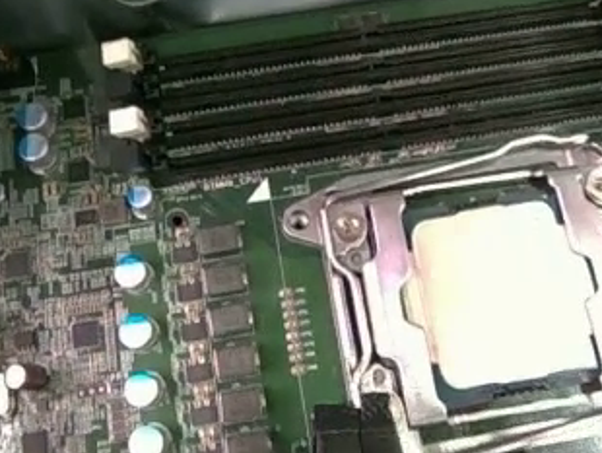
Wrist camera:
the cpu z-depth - 19.5 cm
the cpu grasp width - 4.6 cm
